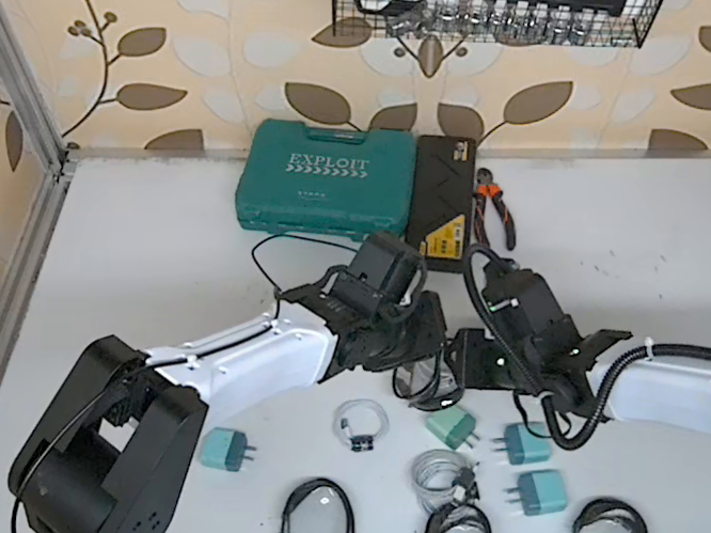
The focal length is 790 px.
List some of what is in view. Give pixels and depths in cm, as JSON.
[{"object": "orange black pliers", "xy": [486, 189], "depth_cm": 117.3}, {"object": "green plastic tool case", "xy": [295, 174], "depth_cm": 114.2}, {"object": "green charger", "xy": [541, 492], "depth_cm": 87.5}]
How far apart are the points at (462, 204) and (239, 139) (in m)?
0.36
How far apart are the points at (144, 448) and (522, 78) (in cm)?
84.2
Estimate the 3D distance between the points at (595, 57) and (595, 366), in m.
0.59
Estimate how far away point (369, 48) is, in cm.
111.2
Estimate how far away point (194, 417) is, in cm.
48.8
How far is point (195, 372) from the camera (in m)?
0.54
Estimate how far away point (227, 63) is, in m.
1.14
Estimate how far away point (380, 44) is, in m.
1.11
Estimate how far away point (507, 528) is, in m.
0.88
